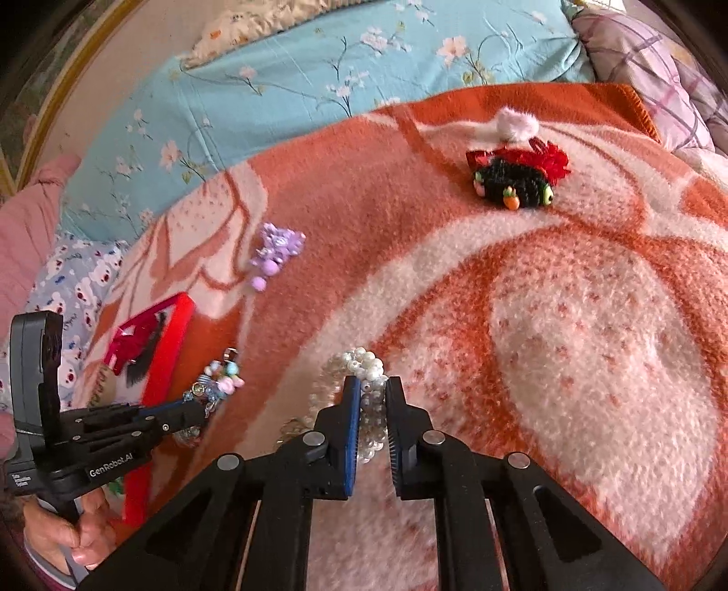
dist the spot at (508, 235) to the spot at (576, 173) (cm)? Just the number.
12.9
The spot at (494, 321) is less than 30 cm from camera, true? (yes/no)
yes
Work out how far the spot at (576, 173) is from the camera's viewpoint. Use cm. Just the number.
19.2
